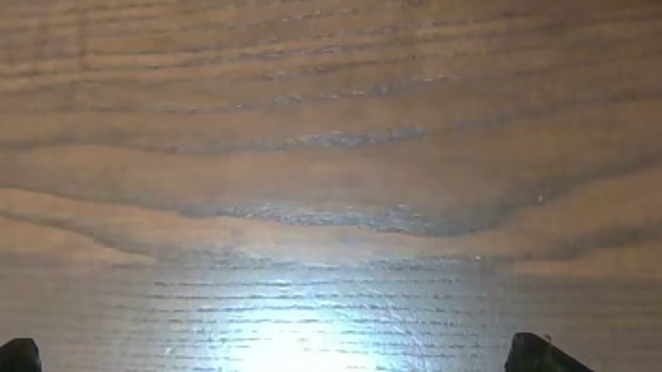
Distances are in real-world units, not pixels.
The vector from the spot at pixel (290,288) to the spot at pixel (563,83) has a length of 5.0 inches.
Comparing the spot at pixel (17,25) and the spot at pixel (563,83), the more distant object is the spot at pixel (17,25).
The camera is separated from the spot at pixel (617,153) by 8.5 inches.
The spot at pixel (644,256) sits 8.6 inches from the camera.
